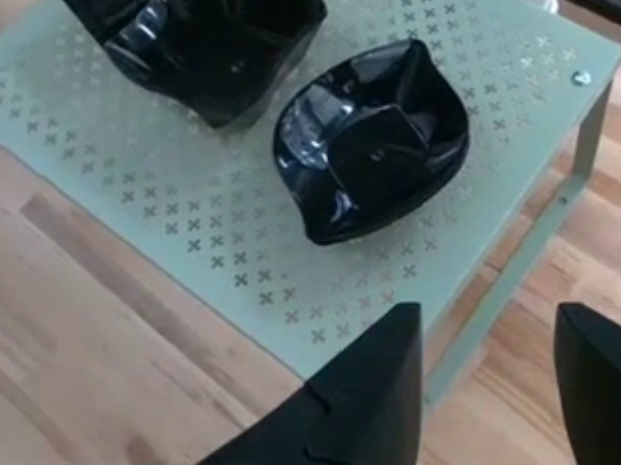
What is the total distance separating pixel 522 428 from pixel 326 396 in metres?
0.365

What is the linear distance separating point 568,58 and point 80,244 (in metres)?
0.387

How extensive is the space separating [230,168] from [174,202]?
0.032 meters

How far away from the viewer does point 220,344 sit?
0.473 meters

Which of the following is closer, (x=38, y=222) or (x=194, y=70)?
(x=194, y=70)

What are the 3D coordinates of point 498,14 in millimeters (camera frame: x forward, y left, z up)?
(337, -102, 119)

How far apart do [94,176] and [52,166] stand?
0.027 metres

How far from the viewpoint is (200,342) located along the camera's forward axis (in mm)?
478

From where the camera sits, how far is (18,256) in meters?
0.545

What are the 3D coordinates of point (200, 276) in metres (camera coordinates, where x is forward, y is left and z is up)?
(0.324, 0.050, -0.021)

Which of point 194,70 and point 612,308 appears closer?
point 194,70

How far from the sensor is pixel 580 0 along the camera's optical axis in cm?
49.5

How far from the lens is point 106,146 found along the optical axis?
0.369 m

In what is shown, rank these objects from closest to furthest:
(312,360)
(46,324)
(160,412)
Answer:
(312,360), (160,412), (46,324)

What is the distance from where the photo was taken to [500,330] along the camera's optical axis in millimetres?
422

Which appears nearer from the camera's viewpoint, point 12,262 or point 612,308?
point 612,308

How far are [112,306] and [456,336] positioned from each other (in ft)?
0.826

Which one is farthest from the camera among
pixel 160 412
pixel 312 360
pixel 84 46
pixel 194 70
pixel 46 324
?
pixel 46 324

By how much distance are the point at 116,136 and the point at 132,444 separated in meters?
0.215

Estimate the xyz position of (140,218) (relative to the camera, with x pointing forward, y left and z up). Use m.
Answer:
(0.345, 0.083, 0.007)

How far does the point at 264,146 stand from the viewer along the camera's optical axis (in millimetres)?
344

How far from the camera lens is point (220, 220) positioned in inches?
13.12

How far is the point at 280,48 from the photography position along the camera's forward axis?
35.3cm
